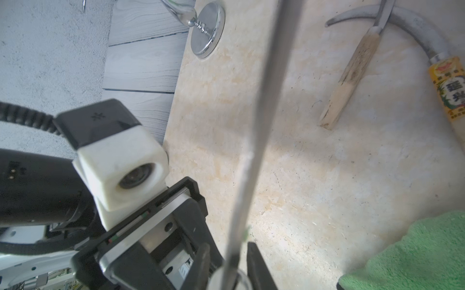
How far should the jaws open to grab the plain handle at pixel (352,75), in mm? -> That'd be about 23 millimetres.
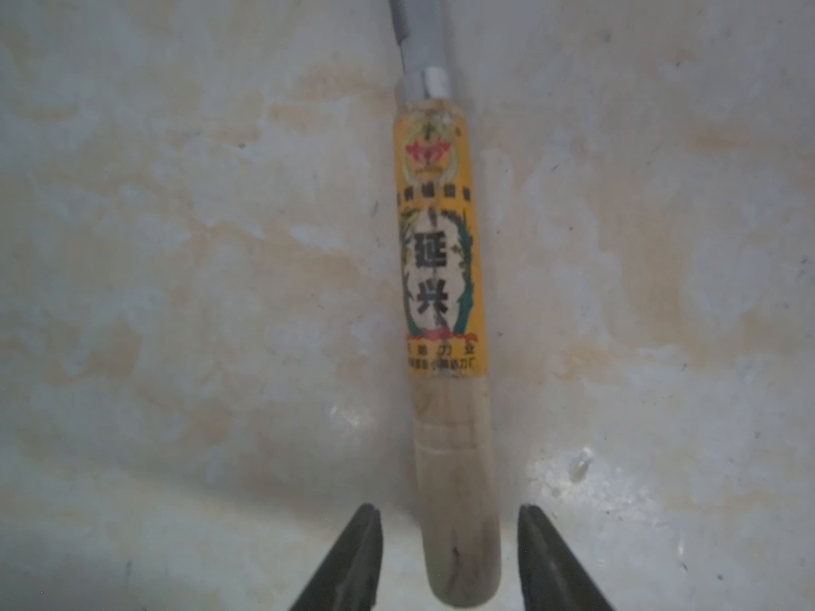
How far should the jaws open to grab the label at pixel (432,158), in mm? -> That'd be about 20 millimetres.
